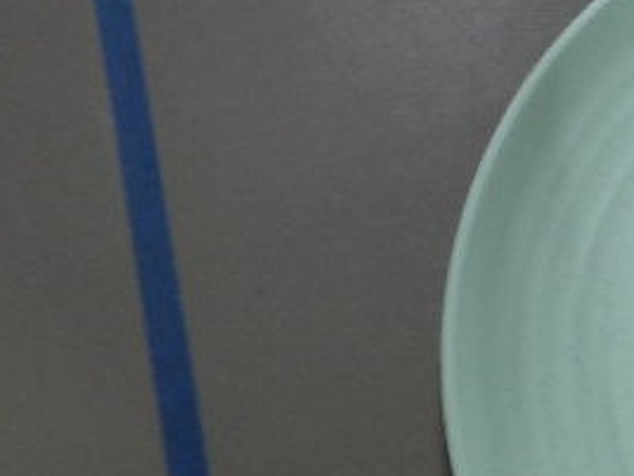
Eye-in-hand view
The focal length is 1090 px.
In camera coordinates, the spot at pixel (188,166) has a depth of 0.291 m.
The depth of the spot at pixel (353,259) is 0.281 m.
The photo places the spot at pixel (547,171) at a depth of 0.257 m.
